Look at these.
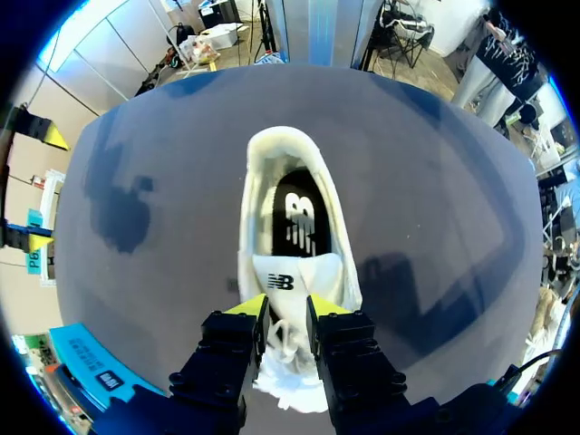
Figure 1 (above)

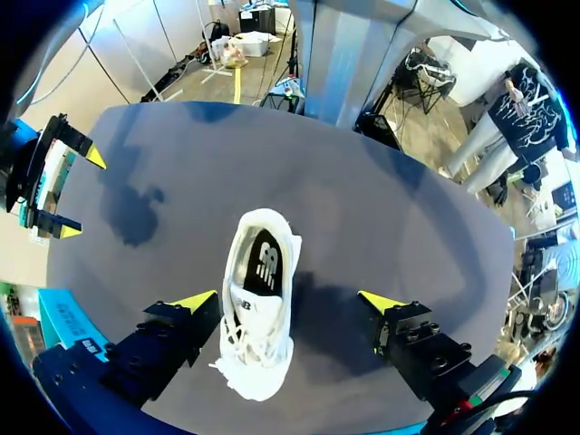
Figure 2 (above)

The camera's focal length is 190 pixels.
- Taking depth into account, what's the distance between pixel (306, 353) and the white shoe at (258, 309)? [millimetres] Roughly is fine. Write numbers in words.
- One hundred fifty-nine millimetres.
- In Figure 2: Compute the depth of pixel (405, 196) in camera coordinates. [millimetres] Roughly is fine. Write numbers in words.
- Three hundred twenty-three millimetres.
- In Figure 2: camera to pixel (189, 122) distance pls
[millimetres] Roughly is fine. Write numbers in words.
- Three hundred fifty-eight millimetres.
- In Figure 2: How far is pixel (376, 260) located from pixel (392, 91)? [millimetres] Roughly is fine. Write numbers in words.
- Two thousand twenty-six millimetres.
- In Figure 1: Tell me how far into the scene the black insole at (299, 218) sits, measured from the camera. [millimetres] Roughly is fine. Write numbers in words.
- One hundred seventy-one millimetres.
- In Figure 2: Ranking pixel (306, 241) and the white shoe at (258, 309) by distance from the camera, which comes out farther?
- Pixel (306, 241).
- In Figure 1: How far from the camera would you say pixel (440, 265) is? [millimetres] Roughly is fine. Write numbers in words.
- One hundred ninety-six millimetres.
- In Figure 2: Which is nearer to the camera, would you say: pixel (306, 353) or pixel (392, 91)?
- Pixel (306, 353).
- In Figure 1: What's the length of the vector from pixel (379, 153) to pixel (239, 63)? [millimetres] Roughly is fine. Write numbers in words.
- One thousand eight hundred six millimetres.
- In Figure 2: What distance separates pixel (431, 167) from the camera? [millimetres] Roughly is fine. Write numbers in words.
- One thousand two hundred nine millimetres.
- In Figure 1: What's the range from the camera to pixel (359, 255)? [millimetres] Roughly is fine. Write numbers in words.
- Two hundred nine millimetres.
